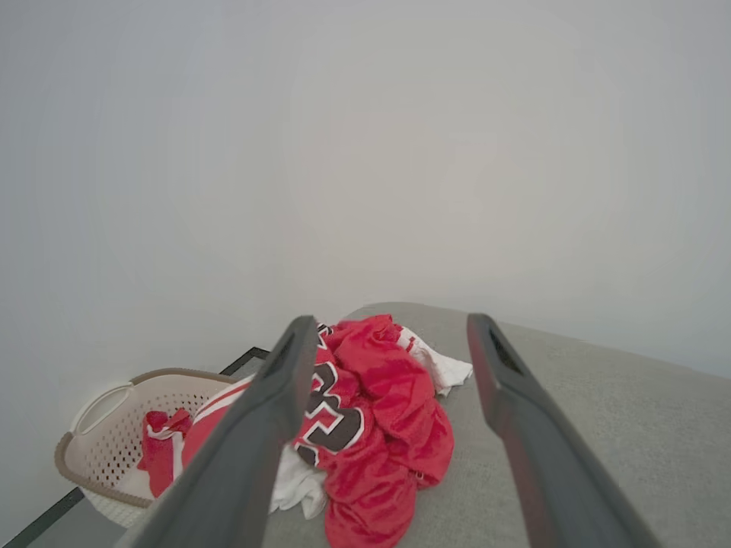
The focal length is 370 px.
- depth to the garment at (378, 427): 27.8cm.
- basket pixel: (106, 441)
